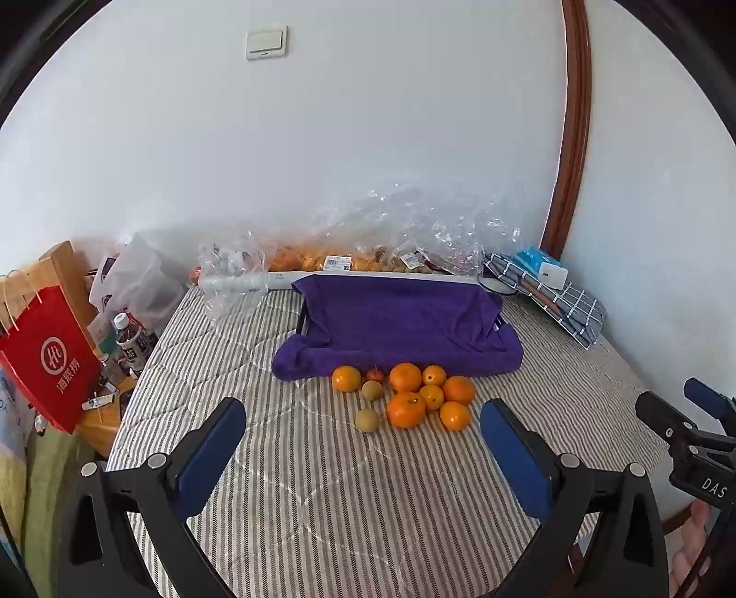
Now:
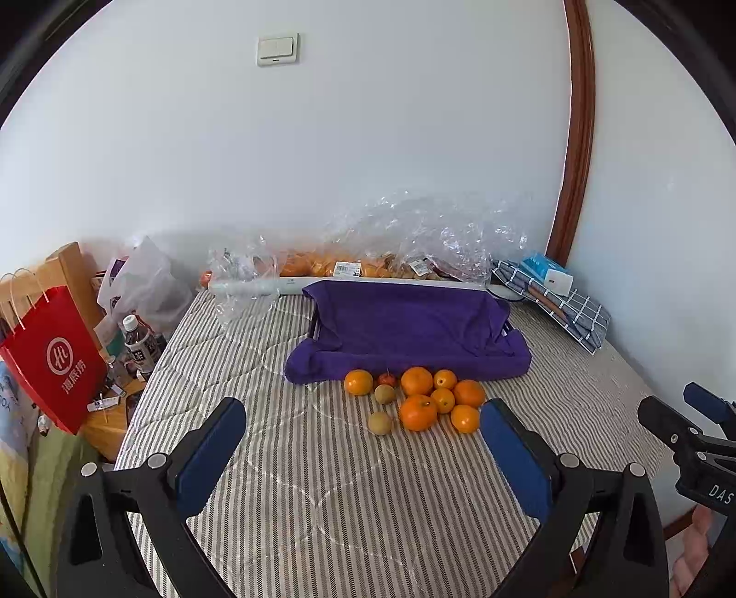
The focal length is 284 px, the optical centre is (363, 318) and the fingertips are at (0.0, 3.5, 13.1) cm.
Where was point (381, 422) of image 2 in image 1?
[368, 419]
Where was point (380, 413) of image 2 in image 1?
[367, 410]
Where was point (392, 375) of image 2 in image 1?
[380, 371]
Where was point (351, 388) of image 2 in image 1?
[339, 384]
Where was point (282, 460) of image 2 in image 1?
[268, 458]
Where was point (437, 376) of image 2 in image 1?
[426, 372]
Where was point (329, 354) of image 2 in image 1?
[317, 350]
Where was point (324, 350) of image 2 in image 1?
[312, 346]
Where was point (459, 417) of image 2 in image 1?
[448, 414]
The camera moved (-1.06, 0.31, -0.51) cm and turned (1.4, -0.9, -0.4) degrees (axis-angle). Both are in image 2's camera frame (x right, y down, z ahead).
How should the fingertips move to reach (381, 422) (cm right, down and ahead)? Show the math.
Same point in image 1: (368, 419)
Lens distortion: small
With the camera's turn undone = (368, 419) rotated by (-1.4, 0.9, 0.4) degrees = (372, 427)
Parallax in x = 372 - 381 = -9 px, too small to triangulate
Estimated depth ~ 29.4 cm
Right of the camera ~ 2.0 cm
Down from the camera ~ 11.4 cm
From the fingertips = (right, down, depth) - fingertips = (2.0, 11.4, 29.4) - (0.0, 3.5, 13.1) = (2.0, 7.9, 16.3) cm
Between the fingers? no
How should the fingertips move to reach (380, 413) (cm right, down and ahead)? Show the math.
Same point in image 1: (367, 410)
Lens distortion: small
With the camera's turn undone = (367, 410) rotated by (-1.4, 0.9, 0.4) degrees = (371, 418)
Parallax in x = 371 - 380 = -9 px, too small to triangulate
Estimated depth ~ 30.2 cm
Right of the camera ~ 1.9 cm
Down from the camera ~ 10.6 cm
From the fingertips = (right, down, depth) - fingertips = (1.9, 10.6, 30.2) - (0.0, 3.5, 13.1) = (1.9, 7.1, 17.1) cm
Between the fingers? no
